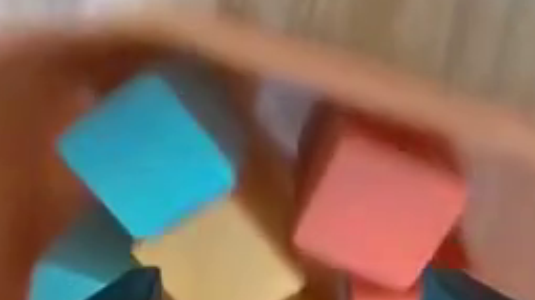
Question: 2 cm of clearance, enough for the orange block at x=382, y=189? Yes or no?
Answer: No

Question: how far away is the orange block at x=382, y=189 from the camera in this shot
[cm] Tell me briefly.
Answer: Roughly 14.7 cm.

